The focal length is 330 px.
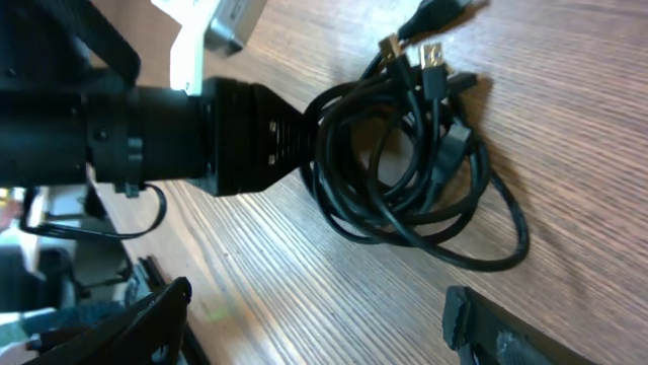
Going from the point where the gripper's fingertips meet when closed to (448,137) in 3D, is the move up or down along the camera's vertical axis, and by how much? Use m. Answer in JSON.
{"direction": "up", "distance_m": 0.061}

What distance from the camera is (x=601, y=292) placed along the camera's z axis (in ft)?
0.537

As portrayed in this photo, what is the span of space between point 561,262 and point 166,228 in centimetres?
47.4

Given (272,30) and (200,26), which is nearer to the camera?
(200,26)

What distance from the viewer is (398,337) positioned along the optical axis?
0.236 meters

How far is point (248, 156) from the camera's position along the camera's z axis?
188 millimetres

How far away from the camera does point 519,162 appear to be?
0.188 metres

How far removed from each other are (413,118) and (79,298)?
262.9 cm

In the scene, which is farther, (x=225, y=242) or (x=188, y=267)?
(x=188, y=267)

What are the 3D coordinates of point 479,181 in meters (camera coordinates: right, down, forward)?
(0.091, 0.000, 0.187)

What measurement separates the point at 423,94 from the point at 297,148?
3.45 inches

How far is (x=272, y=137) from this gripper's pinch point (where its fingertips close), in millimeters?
127

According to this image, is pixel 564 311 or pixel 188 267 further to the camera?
pixel 188 267

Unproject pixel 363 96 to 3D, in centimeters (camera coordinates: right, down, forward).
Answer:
(2.8, -5.5, 21.4)

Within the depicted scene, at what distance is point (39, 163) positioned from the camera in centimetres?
15.2

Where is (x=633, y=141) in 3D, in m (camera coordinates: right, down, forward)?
(0.151, -0.019, 0.157)

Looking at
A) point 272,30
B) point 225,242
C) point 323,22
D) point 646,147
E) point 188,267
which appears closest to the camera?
point 646,147

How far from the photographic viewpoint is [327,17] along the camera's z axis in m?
0.286

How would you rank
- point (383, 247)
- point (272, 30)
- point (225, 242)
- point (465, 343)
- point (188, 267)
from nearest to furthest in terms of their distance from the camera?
point (465, 343), point (383, 247), point (272, 30), point (225, 242), point (188, 267)

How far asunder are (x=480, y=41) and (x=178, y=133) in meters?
0.189

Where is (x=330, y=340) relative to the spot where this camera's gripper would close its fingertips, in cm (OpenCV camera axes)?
(0.8, 9.9, 18.3)

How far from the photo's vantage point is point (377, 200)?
0.188m

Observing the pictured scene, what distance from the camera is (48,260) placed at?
2045mm

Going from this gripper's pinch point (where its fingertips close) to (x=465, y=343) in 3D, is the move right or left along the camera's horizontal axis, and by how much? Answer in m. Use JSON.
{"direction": "right", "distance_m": 0.038}

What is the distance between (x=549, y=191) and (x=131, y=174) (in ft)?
0.746

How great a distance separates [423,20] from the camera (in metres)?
0.217

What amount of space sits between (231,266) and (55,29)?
290mm
